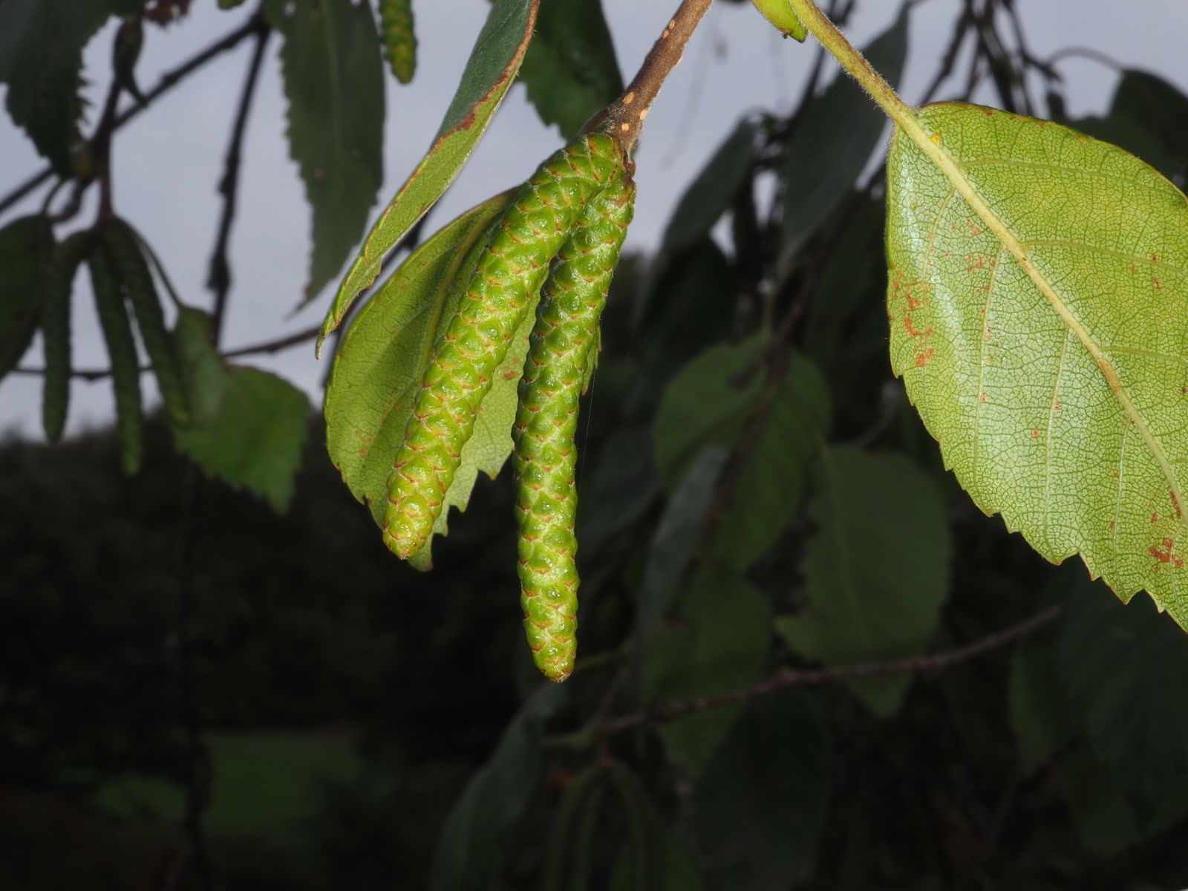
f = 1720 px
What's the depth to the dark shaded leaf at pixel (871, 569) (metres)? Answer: 0.21 metres.
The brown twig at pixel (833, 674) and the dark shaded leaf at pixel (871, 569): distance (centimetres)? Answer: 5 centimetres.
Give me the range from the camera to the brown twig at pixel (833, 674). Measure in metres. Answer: 0.17 metres.
